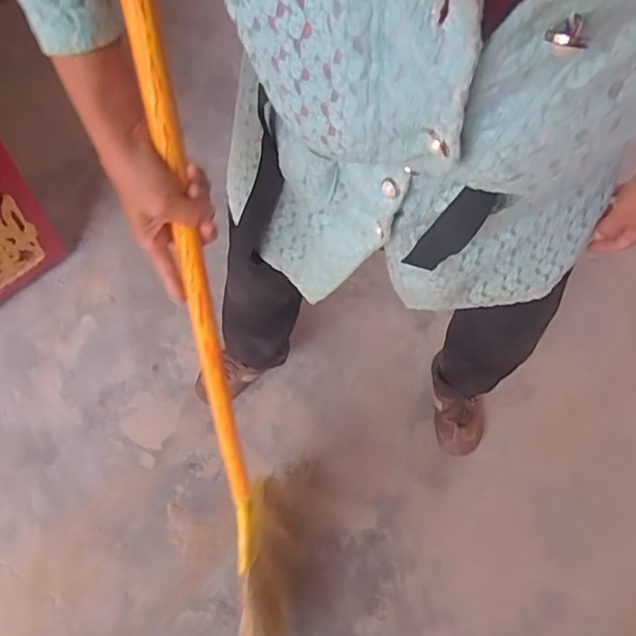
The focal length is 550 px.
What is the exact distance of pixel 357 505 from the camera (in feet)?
3.484

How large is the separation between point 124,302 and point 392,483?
2.348 feet

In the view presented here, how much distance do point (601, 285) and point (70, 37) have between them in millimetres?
1191

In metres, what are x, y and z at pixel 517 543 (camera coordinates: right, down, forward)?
(0.389, 0.447, 1.042)

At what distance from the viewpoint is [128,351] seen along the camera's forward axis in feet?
3.952

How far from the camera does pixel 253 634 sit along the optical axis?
728 millimetres

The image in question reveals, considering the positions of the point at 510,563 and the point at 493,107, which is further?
the point at 510,563

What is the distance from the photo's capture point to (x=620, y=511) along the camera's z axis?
1088 mm

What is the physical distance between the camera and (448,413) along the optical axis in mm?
1104

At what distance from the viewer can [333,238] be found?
0.631 metres

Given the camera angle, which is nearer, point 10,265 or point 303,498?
point 303,498

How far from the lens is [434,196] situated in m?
0.482

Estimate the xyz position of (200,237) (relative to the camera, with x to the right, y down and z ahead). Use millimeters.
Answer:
(-108, -68, 517)

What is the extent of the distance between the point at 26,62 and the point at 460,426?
1446 mm

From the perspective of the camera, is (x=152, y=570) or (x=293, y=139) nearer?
(x=293, y=139)

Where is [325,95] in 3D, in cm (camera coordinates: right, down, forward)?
(0.3, -11.4, 32.1)

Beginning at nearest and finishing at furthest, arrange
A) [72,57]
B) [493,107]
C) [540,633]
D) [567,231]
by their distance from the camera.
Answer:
[493,107], [72,57], [567,231], [540,633]

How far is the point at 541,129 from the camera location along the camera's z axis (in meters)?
0.300

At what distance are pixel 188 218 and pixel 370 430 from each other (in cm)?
77.1

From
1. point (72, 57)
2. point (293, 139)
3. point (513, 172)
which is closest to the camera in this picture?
point (513, 172)

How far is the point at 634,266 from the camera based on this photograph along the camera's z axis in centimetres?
131.5

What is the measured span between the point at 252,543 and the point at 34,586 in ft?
1.732

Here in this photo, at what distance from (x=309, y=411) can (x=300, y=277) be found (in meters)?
0.485
